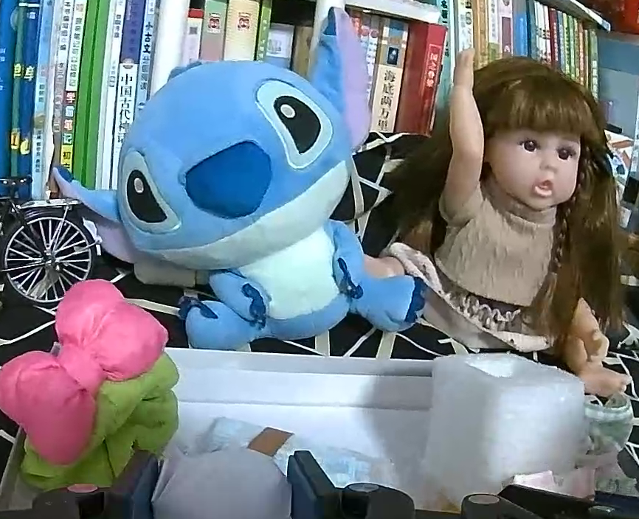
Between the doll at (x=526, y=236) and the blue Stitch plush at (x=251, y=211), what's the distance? Around 8.5 inches, point to point.
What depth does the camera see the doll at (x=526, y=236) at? Maybe 15.6 inches.
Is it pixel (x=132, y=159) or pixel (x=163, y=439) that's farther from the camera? Pixel (x=132, y=159) is the farther one.
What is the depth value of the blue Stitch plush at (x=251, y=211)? Roughly 12.0 inches.
